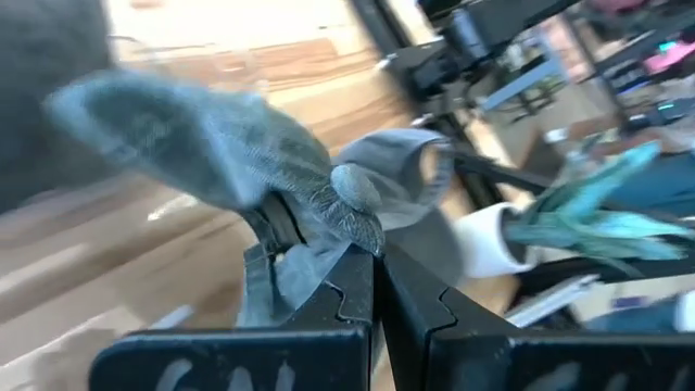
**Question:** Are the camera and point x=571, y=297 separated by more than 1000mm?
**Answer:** Nope

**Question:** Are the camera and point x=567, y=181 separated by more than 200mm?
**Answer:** Yep

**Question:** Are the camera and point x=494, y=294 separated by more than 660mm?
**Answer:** Nope

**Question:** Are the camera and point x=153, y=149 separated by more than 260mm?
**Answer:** Nope

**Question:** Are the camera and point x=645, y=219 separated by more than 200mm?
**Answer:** Yep

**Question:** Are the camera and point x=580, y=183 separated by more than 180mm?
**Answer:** Yep

